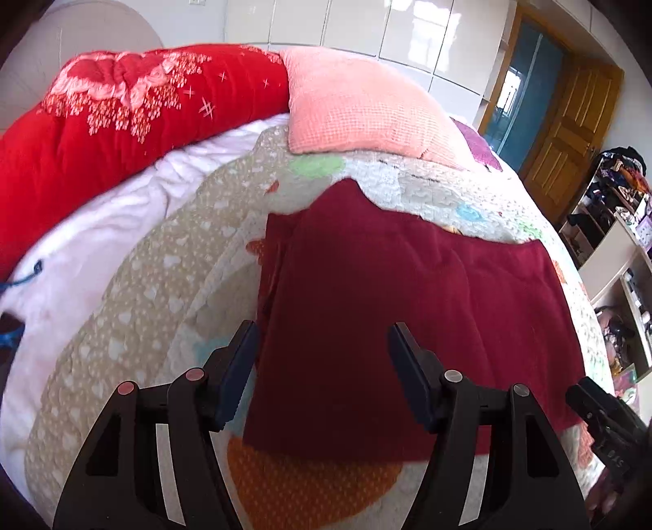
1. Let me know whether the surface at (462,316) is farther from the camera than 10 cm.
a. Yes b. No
a
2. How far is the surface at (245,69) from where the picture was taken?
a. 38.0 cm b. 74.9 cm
a
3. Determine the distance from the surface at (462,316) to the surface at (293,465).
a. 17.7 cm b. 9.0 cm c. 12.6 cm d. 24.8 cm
a
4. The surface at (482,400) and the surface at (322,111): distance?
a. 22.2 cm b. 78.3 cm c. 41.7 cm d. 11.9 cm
c
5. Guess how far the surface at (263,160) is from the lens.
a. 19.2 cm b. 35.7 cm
b
